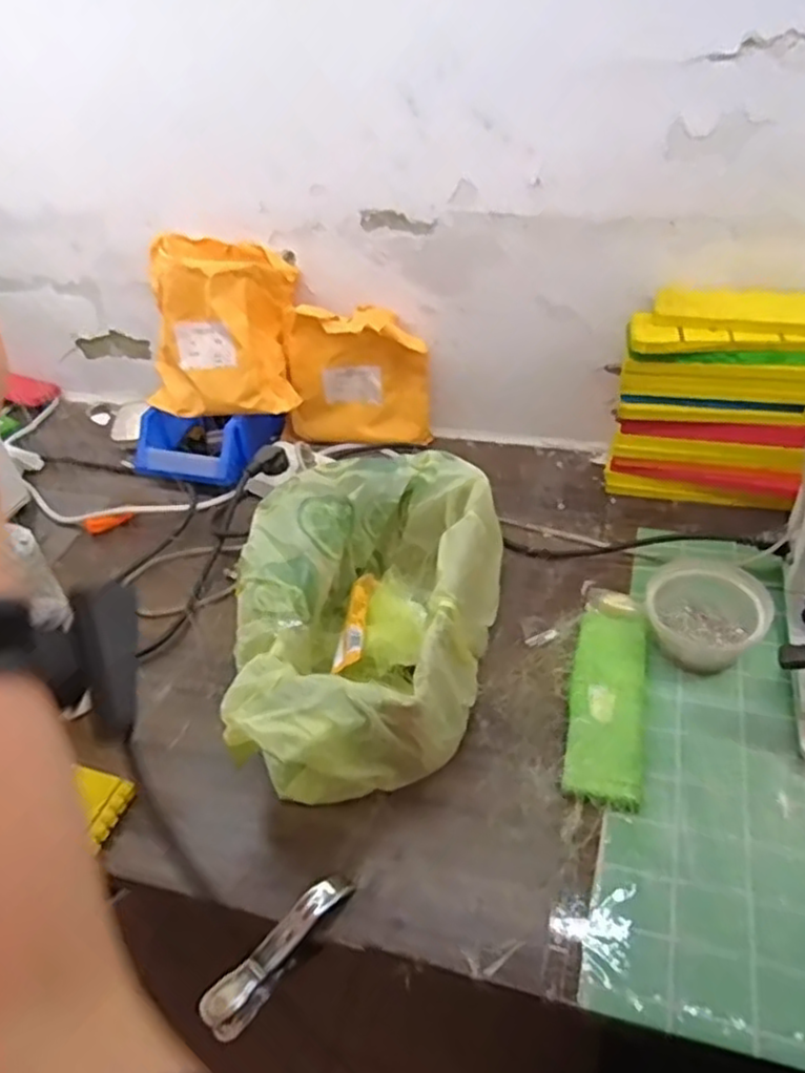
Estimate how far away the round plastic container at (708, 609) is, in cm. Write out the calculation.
Opposite edges: (644, 612), (774, 612)
True size ≈ 11.0 cm
Apparent size = 774 - 644 = 130 px
Focal length ≈ 730 px
Depth = focal length × true size / apparent size = 730 × 11.0 / 130 = 61.8 cm
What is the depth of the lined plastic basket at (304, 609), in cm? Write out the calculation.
Opposite edges: (364, 456), (364, 797)
True size ≈ 28.5 cm
Apparent size = 797 - 456 = 341 px
Depth = focal length × true size / apparent size = 730 × 28.5 / 341 = 61.0 cm
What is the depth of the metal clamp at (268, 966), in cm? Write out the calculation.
Opposite edges: (352, 883), (208, 1028)
True size ≈ 13.6 cm
Apparent size = √((352 - 208)² + (1028 - 883)²) = 204 px
Depth = focal length × true size / apparent size = 730 × 13.6 / 204 = 48.7 cm
